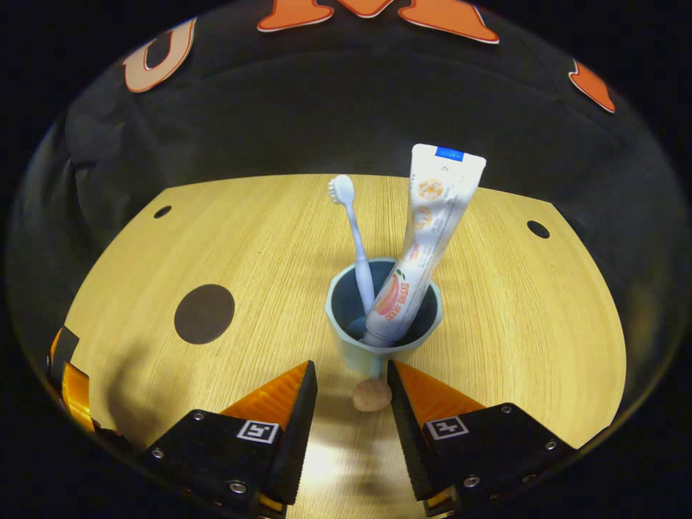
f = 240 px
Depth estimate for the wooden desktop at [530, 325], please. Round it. Depth: 8 inches.
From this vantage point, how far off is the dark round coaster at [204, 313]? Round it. Approximately 9 inches.
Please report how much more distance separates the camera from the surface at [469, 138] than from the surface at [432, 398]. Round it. My estimate is 9 inches.
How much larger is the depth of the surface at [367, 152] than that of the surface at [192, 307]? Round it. by 7 inches
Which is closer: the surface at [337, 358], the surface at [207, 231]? The surface at [337, 358] is closer to the camera.
